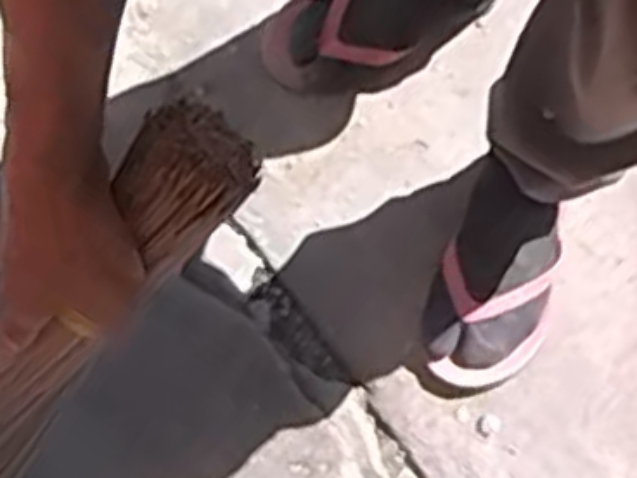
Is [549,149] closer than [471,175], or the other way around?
[549,149]

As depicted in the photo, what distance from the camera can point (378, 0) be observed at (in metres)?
1.093

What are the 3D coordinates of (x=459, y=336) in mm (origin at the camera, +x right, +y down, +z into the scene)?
(125, 89, 973)

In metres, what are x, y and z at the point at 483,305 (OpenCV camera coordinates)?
(0.146, 0.061, 0.974)

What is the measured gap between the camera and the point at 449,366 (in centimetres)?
97.9

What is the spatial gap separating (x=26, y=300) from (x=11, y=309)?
0.049 feet

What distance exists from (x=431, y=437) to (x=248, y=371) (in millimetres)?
177

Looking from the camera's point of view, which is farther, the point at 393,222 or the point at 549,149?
the point at 393,222

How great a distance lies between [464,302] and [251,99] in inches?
11.79

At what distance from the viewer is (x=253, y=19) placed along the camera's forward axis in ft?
3.653

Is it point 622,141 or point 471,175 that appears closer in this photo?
point 622,141

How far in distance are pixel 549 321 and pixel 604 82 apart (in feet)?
1.000

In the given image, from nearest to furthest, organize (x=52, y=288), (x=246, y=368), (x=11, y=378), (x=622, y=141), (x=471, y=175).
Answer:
1. (x=52, y=288)
2. (x=11, y=378)
3. (x=622, y=141)
4. (x=246, y=368)
5. (x=471, y=175)

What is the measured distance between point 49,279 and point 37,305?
2.3 centimetres

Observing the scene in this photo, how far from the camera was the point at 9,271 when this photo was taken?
1.606ft

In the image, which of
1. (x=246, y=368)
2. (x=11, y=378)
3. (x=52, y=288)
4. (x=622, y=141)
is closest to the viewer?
(x=52, y=288)

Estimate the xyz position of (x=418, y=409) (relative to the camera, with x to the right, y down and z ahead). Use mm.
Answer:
(90, 158, 985)

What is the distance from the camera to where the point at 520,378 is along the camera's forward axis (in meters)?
0.995

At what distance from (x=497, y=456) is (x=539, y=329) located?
0.123 metres

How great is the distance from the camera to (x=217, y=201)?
0.475m

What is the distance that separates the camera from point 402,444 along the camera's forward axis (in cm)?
96.8

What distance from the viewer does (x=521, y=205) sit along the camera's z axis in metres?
1.016

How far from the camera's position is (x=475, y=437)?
97.4cm
